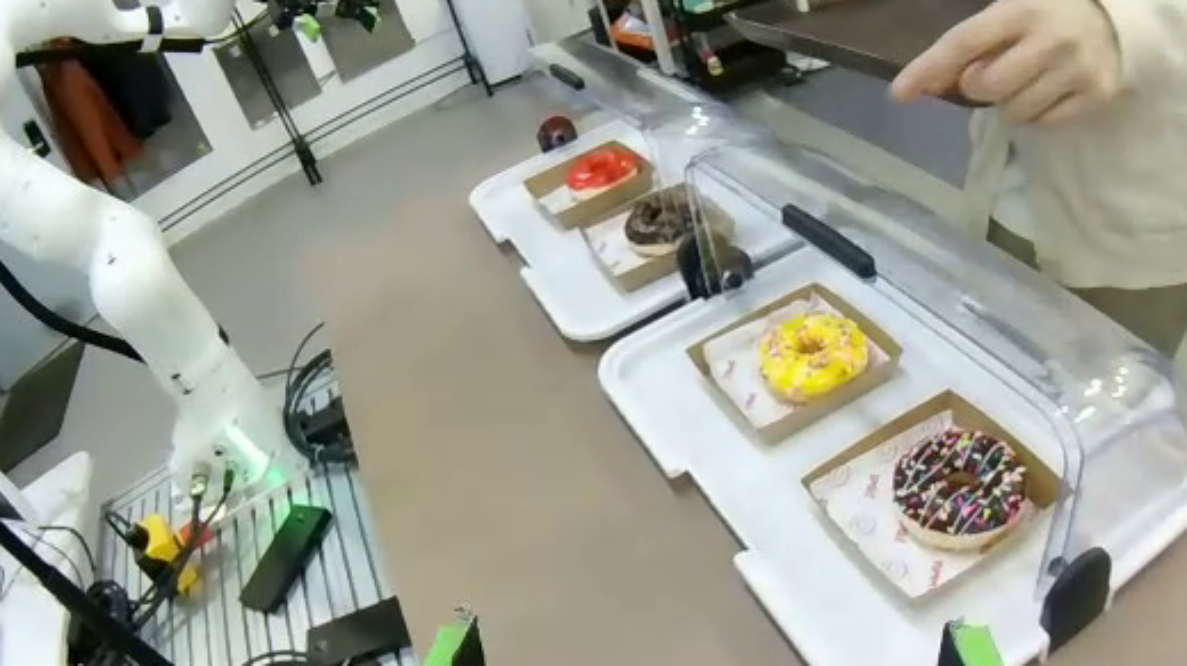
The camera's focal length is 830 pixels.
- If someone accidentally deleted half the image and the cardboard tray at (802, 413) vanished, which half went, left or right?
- Right.
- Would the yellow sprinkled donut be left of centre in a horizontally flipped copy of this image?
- Yes.
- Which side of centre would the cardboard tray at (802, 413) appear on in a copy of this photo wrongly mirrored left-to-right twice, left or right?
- Right.
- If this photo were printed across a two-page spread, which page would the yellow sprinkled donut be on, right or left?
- Right.
